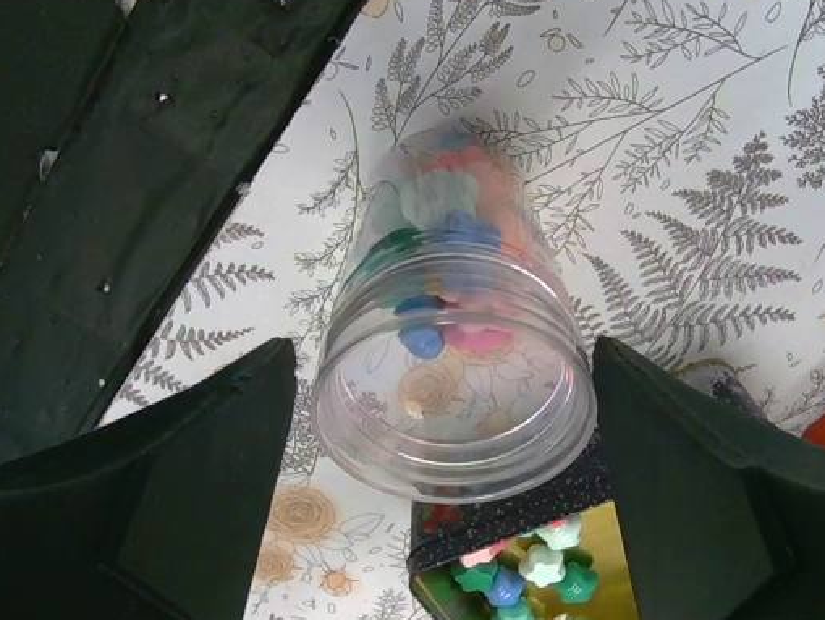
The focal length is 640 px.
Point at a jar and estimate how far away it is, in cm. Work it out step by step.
Location: (455, 384)
Edge pixels: (339, 288), (586, 357)
Size in pixels = sqrt((586 - 339)^2 + (357 - 288)^2) = 256 px
Physical size: about 6.3 cm
Distance from the camera = focal length * physical size / size in pixels = 640 * 6.3 / 256 = 15.8 cm
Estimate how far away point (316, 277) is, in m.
0.271
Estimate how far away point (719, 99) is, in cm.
24.1
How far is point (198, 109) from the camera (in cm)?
24.2
